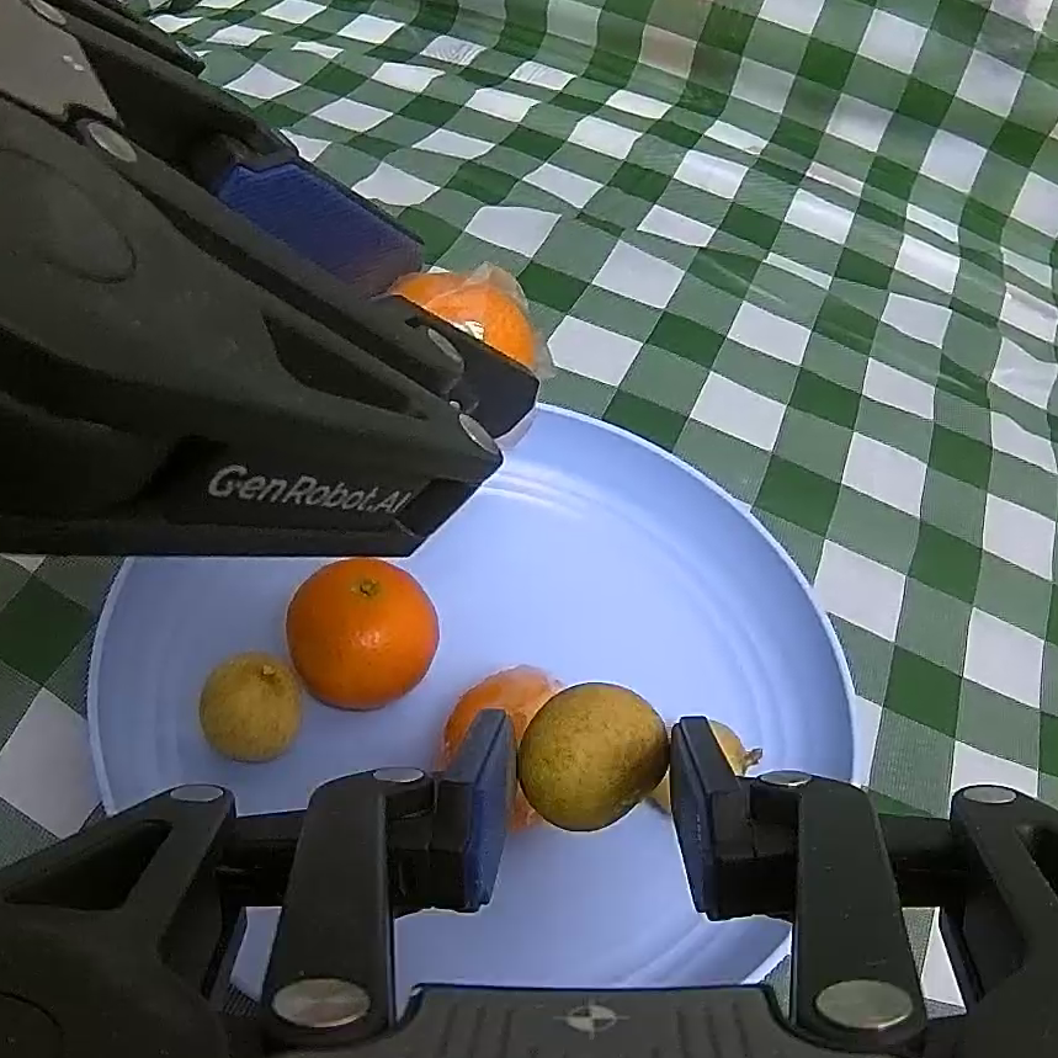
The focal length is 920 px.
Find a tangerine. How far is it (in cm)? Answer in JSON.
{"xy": [359, 615], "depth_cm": 21.9}
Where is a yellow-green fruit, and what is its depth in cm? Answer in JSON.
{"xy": [249, 703], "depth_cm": 20.7}
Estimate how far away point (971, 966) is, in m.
0.075
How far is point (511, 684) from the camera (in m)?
0.220
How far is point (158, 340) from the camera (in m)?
0.065
